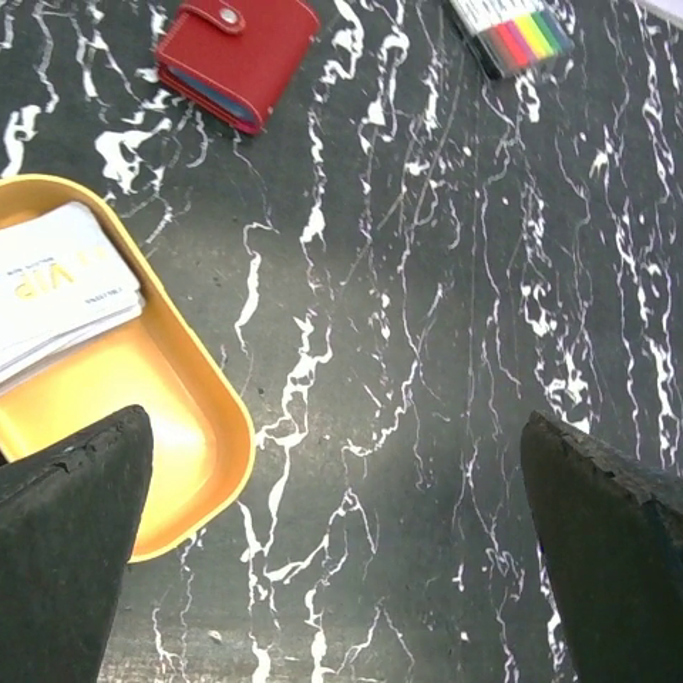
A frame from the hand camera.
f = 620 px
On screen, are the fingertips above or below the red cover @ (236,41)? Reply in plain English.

In the image, the fingertips are below the red cover @ (236,41).

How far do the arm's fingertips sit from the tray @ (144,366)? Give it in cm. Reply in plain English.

Around 21.1 cm to the tray.

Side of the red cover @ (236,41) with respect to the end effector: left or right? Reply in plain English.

Hmm, left.

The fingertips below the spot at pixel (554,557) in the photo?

No.

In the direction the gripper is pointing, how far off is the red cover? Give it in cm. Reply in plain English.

The red cover: 31.5 cm.

